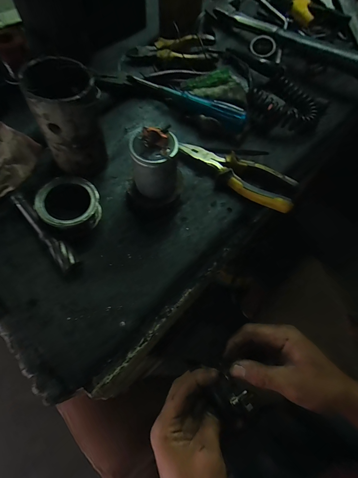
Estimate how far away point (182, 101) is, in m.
0.344
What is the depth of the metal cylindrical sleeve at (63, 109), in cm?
26.3
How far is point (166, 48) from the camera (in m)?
0.386
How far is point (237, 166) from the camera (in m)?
0.304
